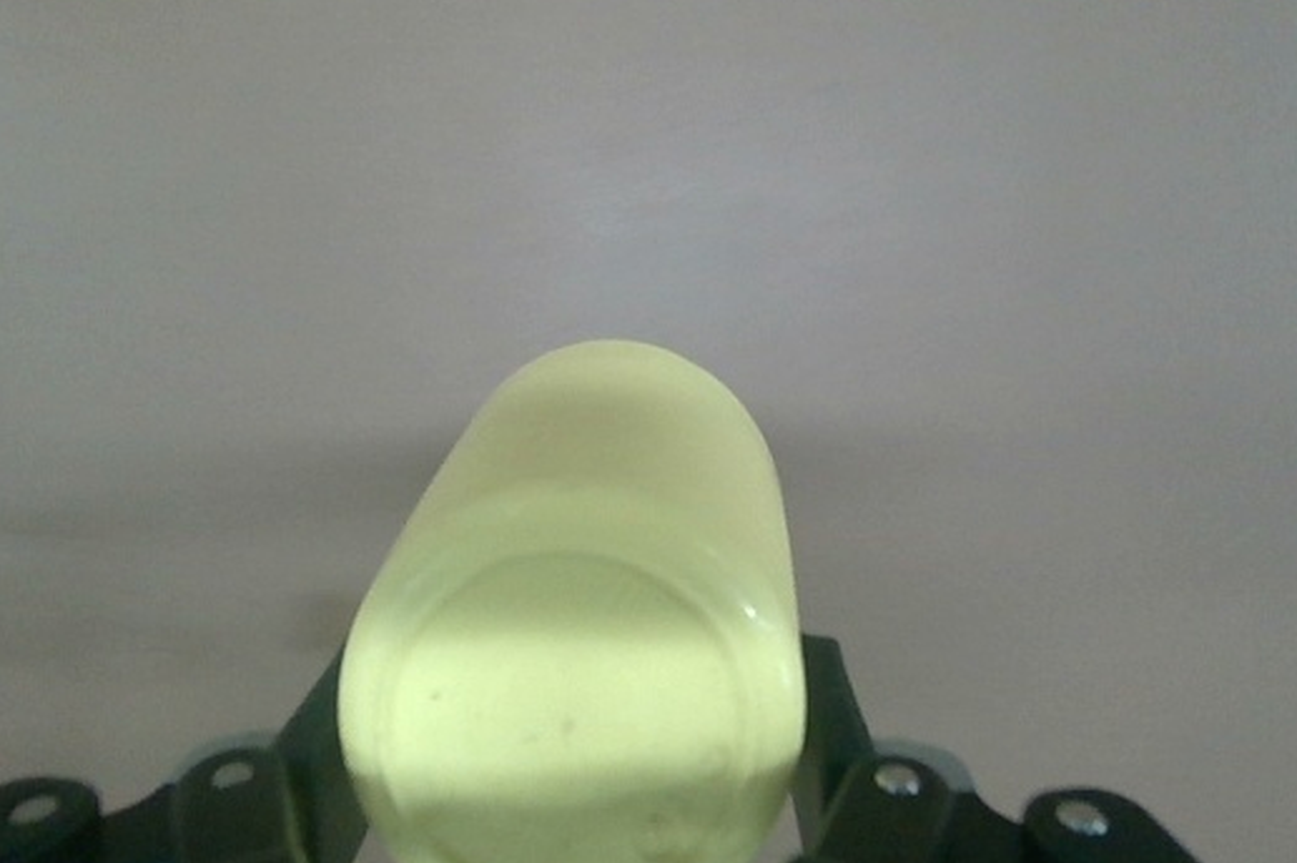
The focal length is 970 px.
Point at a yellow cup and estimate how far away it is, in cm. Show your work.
Location: (570, 681)
Edge pixels: (352, 633), (796, 633)
Span in the image = 796 − 352 = 444 px
Real span ≈ 5.4 cm
Depth = focal length × real span ÷ span in the image = 970 × 5.4 ÷ 444 = 11.8 cm
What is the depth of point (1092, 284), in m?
0.38
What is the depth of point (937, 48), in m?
0.37
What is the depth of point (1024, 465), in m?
0.37
